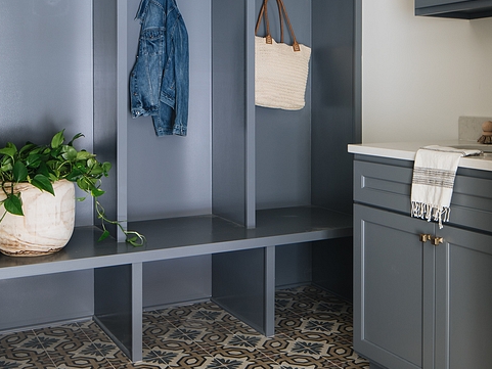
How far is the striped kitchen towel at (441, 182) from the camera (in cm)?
225.0
